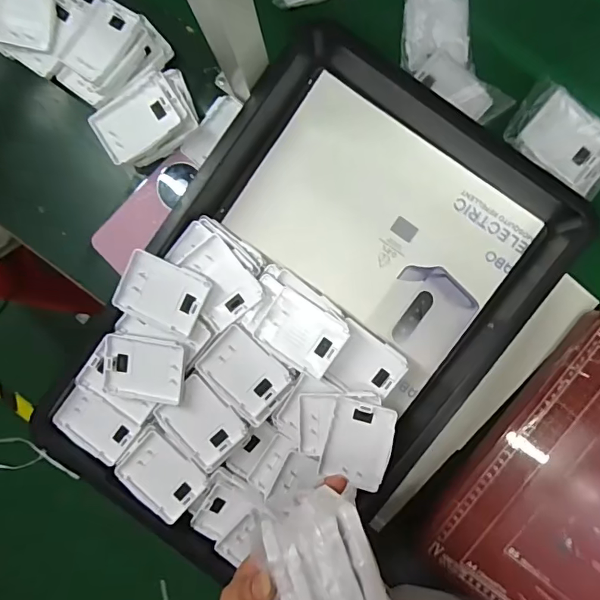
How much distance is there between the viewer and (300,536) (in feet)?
1.07

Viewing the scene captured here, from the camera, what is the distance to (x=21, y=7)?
51.4cm

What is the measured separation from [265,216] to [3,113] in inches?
13.25

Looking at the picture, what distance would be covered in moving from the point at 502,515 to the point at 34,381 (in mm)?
1480

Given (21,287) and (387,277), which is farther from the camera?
(21,287)

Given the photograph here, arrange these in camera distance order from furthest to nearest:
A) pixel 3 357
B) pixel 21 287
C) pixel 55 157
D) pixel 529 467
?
1. pixel 3 357
2. pixel 21 287
3. pixel 55 157
4. pixel 529 467

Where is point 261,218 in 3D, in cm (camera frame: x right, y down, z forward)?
(-4.7, -9.8, 56.2)

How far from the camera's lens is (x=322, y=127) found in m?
0.55

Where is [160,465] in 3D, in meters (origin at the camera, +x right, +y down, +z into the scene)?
(-0.157, 0.187, 0.524)

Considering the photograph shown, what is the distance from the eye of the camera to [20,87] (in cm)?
57.6

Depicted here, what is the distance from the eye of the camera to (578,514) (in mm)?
493

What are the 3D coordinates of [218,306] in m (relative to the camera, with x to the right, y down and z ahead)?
(-0.088, 0.007, 0.509)

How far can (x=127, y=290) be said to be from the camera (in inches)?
19.66

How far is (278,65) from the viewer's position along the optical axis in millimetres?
497

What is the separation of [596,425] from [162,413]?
0.47 metres

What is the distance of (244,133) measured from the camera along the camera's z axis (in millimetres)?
514

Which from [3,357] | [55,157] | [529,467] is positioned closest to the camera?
[529,467]

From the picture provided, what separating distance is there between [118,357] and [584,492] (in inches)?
20.61

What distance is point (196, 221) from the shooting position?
0.51 metres

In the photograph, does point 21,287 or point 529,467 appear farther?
point 21,287

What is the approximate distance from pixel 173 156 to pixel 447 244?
1.083 ft

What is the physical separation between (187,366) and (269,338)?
94 millimetres

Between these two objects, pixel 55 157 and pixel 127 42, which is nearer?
pixel 127 42
